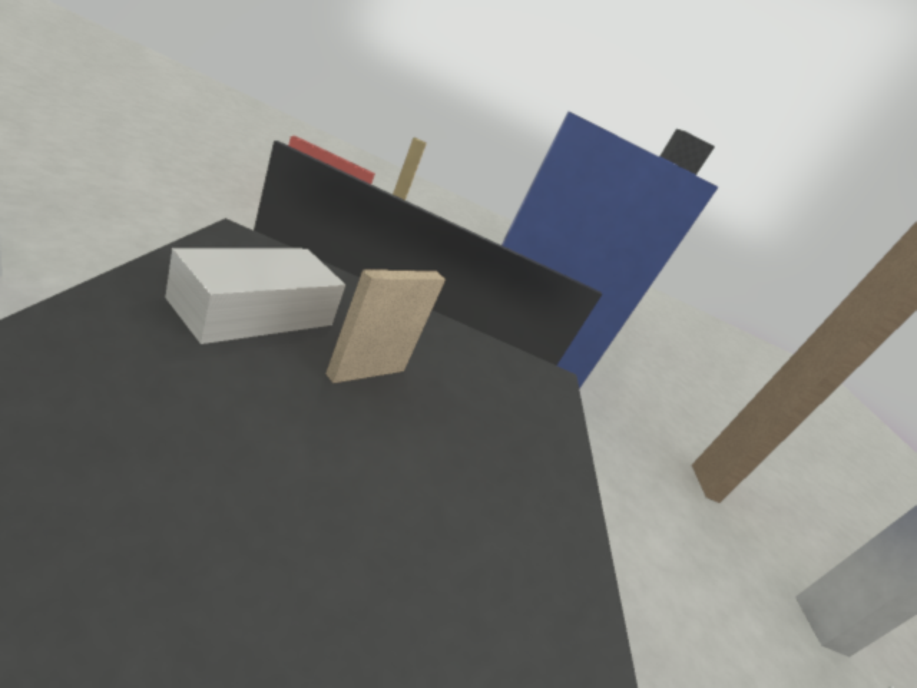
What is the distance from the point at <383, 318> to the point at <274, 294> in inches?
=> 6.8
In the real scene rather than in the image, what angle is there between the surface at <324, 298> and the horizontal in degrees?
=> 90
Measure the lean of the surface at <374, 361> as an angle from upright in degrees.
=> 0
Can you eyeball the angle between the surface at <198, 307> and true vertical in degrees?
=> 0
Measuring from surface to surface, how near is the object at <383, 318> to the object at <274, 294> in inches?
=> 4.5
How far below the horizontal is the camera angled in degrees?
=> 28
